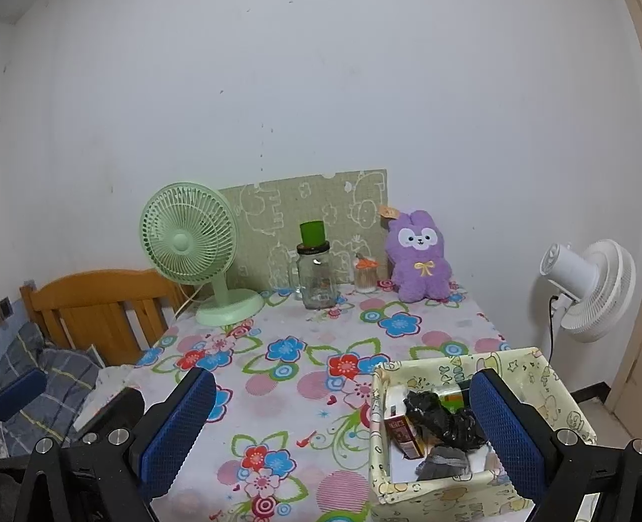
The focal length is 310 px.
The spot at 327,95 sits 671 mm from the camera.
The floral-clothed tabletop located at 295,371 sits 474 mm from the camera.
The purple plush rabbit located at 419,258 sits 647 mm from the camera.
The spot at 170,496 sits 249 mm from the camera.
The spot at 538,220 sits 714 mm from the camera.
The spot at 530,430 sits 62 mm from the camera.
